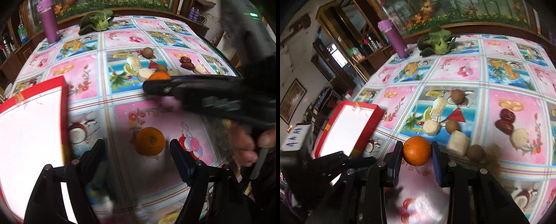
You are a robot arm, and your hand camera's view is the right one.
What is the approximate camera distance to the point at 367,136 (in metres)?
0.206

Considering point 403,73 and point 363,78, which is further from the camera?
point 363,78

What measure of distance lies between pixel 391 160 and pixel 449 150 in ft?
0.227

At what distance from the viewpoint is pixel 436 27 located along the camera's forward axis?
0.823 ft

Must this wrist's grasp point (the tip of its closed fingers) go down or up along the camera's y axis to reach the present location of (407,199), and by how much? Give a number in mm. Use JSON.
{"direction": "down", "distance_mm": 77}

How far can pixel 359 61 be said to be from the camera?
1.515 m

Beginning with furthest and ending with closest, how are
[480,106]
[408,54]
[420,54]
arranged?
[408,54], [420,54], [480,106]

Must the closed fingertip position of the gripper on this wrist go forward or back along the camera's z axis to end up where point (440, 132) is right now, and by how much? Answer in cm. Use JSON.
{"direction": "forward", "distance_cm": 2.7}

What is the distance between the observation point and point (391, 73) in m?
0.370

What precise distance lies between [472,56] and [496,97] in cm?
16.8

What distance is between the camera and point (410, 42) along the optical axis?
3.584 ft

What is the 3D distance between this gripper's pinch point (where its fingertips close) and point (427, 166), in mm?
35

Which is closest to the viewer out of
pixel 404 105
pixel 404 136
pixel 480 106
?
pixel 480 106

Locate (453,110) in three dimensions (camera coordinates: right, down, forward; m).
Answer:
(0.060, -0.010, 0.169)

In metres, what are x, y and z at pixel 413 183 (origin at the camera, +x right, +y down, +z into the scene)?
(-0.004, 0.092, 0.126)

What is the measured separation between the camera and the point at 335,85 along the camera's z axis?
320.7 cm

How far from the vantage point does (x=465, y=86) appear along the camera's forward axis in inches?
7.34

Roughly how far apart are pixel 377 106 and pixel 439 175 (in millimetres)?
196

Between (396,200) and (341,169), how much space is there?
0.099 meters

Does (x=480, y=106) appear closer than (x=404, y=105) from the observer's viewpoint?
Yes

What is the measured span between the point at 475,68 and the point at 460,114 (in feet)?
0.457

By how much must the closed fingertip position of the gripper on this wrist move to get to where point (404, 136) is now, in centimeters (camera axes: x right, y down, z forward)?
(-2.3, -0.2, 5.1)

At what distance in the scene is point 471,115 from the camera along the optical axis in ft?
0.491

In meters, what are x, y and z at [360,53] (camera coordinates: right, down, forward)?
(-0.880, -0.988, 1.287)

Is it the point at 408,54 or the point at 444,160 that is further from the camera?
the point at 408,54

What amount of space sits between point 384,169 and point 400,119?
13.9 cm

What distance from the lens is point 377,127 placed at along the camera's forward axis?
22.6 centimetres
